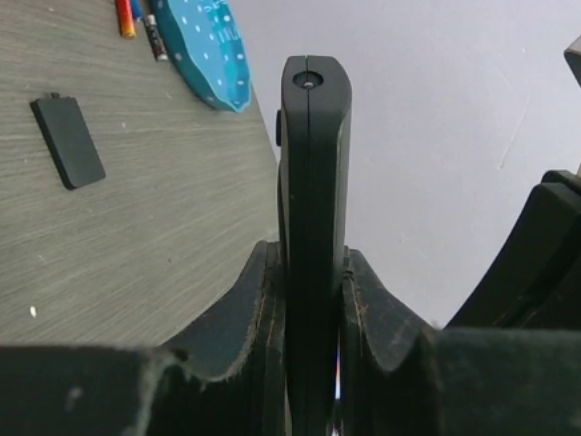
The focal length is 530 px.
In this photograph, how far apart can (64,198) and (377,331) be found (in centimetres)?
27.8

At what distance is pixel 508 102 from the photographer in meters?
0.71

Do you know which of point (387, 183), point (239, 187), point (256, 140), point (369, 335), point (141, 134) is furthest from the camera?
point (387, 183)

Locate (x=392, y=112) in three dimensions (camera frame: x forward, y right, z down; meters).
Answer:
(0.748, 0.149, -0.153)

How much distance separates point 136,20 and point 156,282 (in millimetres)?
234

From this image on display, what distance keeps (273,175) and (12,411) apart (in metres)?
0.70

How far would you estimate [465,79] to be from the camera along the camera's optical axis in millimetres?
719

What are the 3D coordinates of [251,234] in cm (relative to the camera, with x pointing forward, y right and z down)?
(58.8, -4.3, 1.7)

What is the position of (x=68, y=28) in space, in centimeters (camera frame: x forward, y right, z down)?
(36.6, -15.4, -13.2)

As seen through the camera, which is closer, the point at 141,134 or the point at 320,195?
the point at 320,195

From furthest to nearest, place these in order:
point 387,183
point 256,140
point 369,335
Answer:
point 387,183 → point 256,140 → point 369,335

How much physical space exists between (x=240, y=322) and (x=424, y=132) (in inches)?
27.49

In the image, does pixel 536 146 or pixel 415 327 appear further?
pixel 536 146

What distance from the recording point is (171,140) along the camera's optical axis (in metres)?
0.47

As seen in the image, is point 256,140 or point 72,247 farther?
point 256,140

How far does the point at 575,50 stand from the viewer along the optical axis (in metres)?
0.15

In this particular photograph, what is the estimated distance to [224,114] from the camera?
24.04 inches

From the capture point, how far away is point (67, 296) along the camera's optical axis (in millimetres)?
299

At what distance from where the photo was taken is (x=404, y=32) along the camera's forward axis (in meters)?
0.73

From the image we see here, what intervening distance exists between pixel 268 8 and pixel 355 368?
0.76 meters

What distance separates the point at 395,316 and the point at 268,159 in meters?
0.65

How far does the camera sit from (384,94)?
746 millimetres

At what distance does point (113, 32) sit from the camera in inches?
16.66
